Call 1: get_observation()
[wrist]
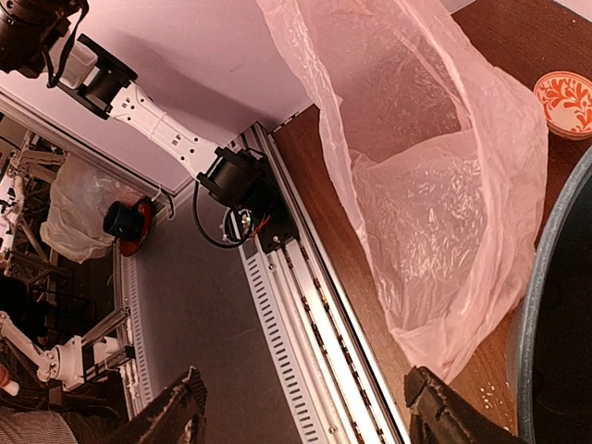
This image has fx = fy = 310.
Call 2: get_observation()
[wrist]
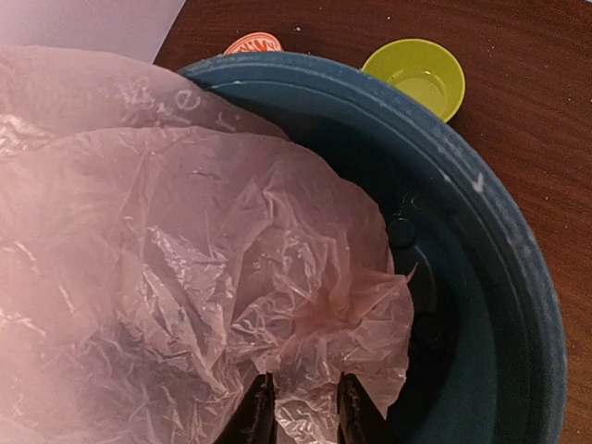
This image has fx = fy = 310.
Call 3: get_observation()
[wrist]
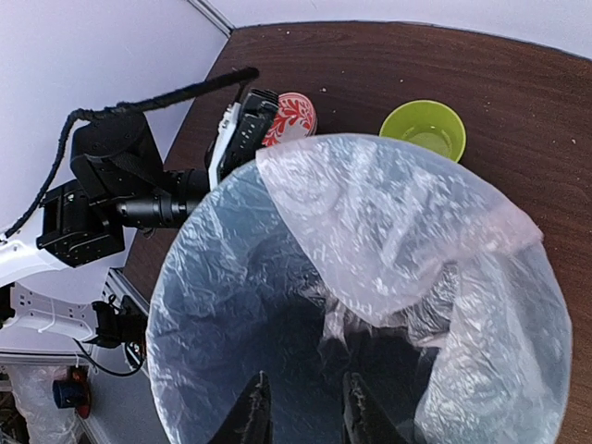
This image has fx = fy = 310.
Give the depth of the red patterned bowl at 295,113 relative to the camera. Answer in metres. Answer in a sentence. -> The red patterned bowl at 295,113 appears at a camera distance of 0.504 m.
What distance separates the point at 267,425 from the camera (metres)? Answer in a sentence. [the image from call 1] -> By my estimate, the point at 267,425 is 0.407 m from the camera.
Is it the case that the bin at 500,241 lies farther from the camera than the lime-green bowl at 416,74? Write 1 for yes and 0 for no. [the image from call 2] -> 0
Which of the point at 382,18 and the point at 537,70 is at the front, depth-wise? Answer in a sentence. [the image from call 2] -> Out of the point at 382,18 and the point at 537,70, closest to the camera is the point at 537,70.
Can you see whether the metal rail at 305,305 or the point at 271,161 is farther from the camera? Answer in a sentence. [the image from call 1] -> Between the metal rail at 305,305 and the point at 271,161, the object deeper in the scene is the point at 271,161.
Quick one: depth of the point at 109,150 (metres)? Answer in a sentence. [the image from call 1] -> Along the camera's viewing axis, the point at 109,150 is 0.595 m out.
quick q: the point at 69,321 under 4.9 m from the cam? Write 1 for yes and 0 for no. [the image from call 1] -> 1
